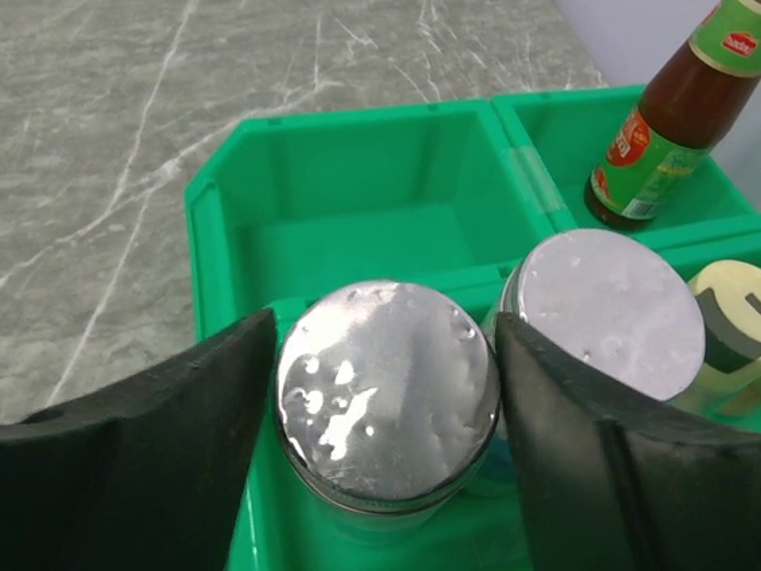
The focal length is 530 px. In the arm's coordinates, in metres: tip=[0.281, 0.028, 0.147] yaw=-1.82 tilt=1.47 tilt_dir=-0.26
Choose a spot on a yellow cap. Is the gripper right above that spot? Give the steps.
Yellow cap: pixel (753, 325)
Where the gripper would land: (382, 324)
Gap right in the image: about 0.147 m
Gap up in the image: about 0.026 m
Image right, in the arm's axes = (cos(yaw), sin(yaw)) = (cos(-1.82), sin(-1.82)) = (-0.247, -0.969)
Image up, in the arm's axes = (-sin(yaw), cos(yaw)) = (0.969, -0.247)
Move = gap right * image right + gap up * image up = 0.147 * (-0.247, -0.969) + 0.026 * (0.969, -0.247) = (-0.011, -0.149) m
Target = tip + move = (0.281, 0.028) + (-0.011, -0.149) = (0.270, -0.121) m
Length of the move = sqrt((-0.011)^2 + (-0.149)^2) = 0.149 m
Lined up (within 0.02 m)? 0.149 >= 0.02, so no
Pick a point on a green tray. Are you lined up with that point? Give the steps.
Green tray: pixel (364, 229)
Where the gripper would land: (382, 324)
Gap right in the image: about -0.007 m
Gap up in the image: about 0.138 m
Image right, in the arm's axes = (cos(yaw), sin(yaw)) = (cos(-1.82), sin(-1.82)) = (-0.247, -0.969)
Image up, in the arm's axes = (-sin(yaw), cos(yaw)) = (0.969, -0.247)
Move = gap right * image right + gap up * image up = -0.007 * (-0.247, -0.969) + 0.138 * (0.969, -0.247) = (0.135, -0.027) m
Target = tip + move = (0.281, 0.028) + (0.135, -0.027) = (0.416, 0.001) m
Length of the move = sqrt(0.135^2 + (-0.027)^2) = 0.138 m
Lined up (within 0.02 m)? 0.138 >= 0.02, so no
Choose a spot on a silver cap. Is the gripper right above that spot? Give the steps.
Silver cap: pixel (388, 390)
Where the gripper would land: (382, 324)
Gap right in the image: about 0.000 m
Gap up in the image: about -0.026 m
Image right, in the arm's axes = (cos(yaw), sin(yaw)) = (cos(-1.82), sin(-1.82)) = (-0.247, -0.969)
Image up, in the arm's axes = (-sin(yaw), cos(yaw)) = (0.969, -0.247)
Move = gap right * image right + gap up * image up = 0.000 * (-0.247, -0.969) + (-0.026) * (0.969, -0.247) = (-0.025, 0.006) m
Target = tip + move = (0.281, 0.028) + (-0.025, 0.006) = (0.256, 0.034) m
Length of the move = sqrt((-0.025)^2 + 0.006^2) = 0.026 m
Lined up (within 0.02 m)? 0.026 >= 0.02, so no
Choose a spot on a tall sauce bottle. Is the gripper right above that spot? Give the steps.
Tall sauce bottle: pixel (673, 108)
Where the gripper would land: (382, 324)
Gap right in the image: about 0.161 m
Gap up in the image: about 0.166 m
Image right, in the arm's axes = (cos(yaw), sin(yaw)) = (cos(-1.82), sin(-1.82)) = (-0.247, -0.969)
Image up, in the arm's axes = (-sin(yaw), cos(yaw)) = (0.969, -0.247)
Move = gap right * image right + gap up * image up = 0.161 * (-0.247, -0.969) + 0.166 * (0.969, -0.247) = (0.121, -0.197) m
Target = tip + move = (0.281, 0.028) + (0.121, -0.197) = (0.402, -0.169) m
Length of the move = sqrt(0.121^2 + (-0.197)^2) = 0.231 m
Lined up (within 0.02 m)? 0.231 >= 0.02, so no
